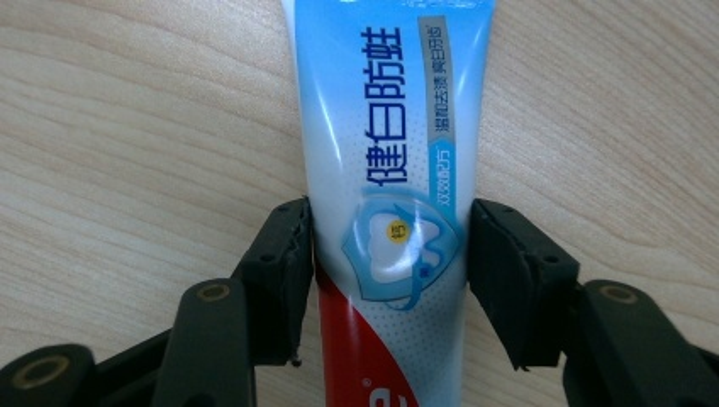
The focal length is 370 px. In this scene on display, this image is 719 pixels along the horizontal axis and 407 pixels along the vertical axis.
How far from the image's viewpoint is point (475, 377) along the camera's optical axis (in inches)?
5.00

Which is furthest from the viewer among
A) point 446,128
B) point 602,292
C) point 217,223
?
point 217,223

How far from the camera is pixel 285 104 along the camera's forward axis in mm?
109

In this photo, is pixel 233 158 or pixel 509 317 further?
pixel 233 158

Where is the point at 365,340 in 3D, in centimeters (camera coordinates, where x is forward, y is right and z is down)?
(8.2, 0.1, 3.0)

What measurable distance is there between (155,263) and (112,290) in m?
0.017

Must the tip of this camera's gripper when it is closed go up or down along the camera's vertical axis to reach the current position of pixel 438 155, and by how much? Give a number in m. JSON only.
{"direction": "up", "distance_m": 0.019}

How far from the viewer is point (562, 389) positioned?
4.99 inches

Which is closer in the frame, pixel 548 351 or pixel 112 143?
pixel 548 351

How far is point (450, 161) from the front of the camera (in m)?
0.088

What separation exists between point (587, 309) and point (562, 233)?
63mm

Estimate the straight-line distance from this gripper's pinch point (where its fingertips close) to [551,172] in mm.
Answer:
55

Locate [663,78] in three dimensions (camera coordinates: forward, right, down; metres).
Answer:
(0.112, 0.093, -0.038)

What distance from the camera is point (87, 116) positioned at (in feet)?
0.356

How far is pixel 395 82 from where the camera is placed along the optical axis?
92 millimetres

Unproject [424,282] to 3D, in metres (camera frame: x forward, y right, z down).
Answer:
(0.081, 0.014, 0.017)

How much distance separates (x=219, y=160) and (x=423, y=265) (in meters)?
0.069

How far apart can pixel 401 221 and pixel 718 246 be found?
11.9 centimetres

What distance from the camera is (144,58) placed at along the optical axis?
10.6 centimetres

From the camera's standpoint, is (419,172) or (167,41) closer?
(419,172)

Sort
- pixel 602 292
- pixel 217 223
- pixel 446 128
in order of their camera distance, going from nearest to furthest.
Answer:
1. pixel 602 292
2. pixel 446 128
3. pixel 217 223

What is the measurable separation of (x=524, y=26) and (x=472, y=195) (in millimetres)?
60

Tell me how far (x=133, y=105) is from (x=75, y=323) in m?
0.072

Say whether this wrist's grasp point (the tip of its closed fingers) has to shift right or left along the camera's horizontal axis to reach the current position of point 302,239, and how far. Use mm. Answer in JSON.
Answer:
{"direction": "left", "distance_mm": 21}

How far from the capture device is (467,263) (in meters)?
0.088

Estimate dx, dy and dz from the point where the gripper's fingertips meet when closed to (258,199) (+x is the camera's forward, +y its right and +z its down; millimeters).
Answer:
(1, -40, -8)

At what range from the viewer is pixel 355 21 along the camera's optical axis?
0.307 ft
